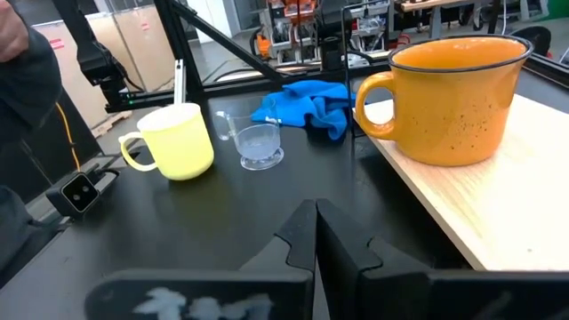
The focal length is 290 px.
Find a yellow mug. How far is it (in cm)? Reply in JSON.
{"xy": [172, 129], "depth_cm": 37.2}
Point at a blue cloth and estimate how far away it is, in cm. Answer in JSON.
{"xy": [315, 98], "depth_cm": 53.3}
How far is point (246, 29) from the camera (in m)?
4.852
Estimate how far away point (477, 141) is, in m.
0.254
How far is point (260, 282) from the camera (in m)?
0.034
